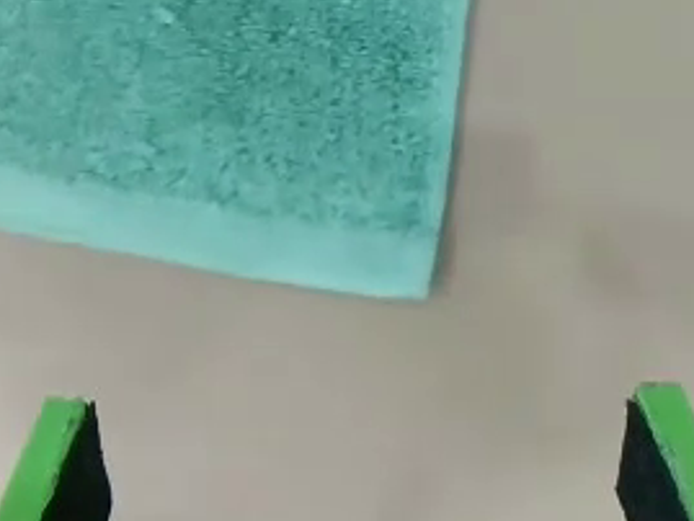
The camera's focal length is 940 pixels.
farthest of pixel x=669, y=81 and pixel x=267, y=308 ... Pixel x=267, y=308.
measured distance pixel x=669, y=81 to pixel x=267, y=308 ... 0.124 m.
sensor-to-pixel x=60, y=174 distance ... 0.257 m.
